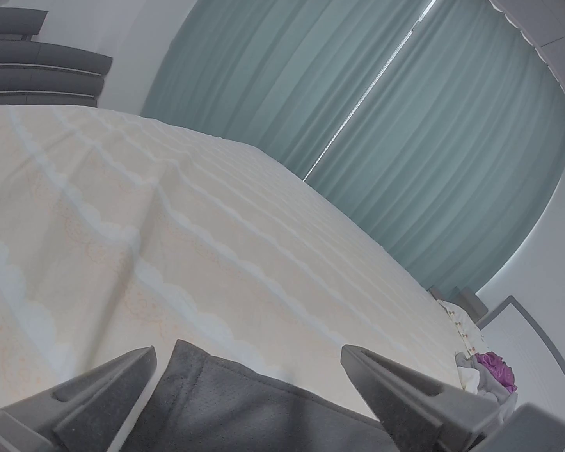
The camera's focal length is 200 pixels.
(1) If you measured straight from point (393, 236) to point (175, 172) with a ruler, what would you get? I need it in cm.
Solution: 146.6 centimetres
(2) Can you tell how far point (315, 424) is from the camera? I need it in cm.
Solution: Roughly 8.2 centimetres from the viewpoint.
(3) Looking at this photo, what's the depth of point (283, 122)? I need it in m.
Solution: About 1.329 metres from the camera.
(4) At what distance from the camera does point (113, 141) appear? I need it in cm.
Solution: The depth is 20.9 centimetres.
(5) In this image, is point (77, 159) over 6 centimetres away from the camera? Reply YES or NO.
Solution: YES.
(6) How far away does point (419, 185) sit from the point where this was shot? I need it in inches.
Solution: It's about 49.3 inches away.
